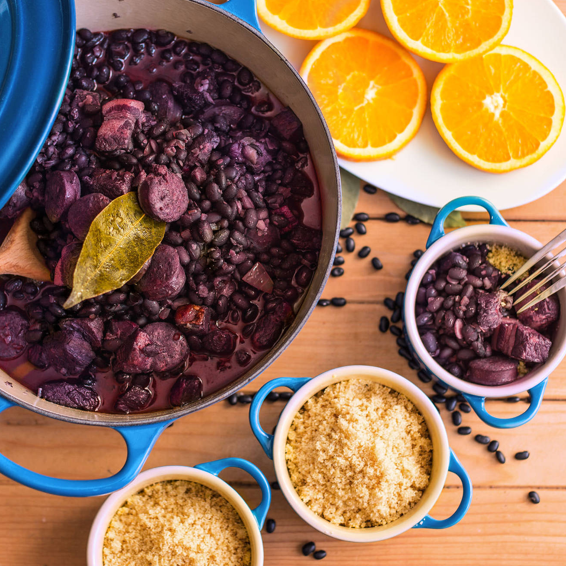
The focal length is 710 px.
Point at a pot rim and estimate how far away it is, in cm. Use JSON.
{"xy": [283, 340], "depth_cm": 40.2}
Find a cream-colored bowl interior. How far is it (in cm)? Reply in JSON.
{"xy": [436, 453], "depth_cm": 42.6}
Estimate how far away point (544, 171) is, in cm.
47.6
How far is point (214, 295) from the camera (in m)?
0.423
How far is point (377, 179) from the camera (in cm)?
47.2
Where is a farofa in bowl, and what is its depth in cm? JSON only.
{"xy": [359, 453], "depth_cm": 41.7}
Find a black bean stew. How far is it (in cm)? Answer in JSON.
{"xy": [181, 185], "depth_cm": 41.1}
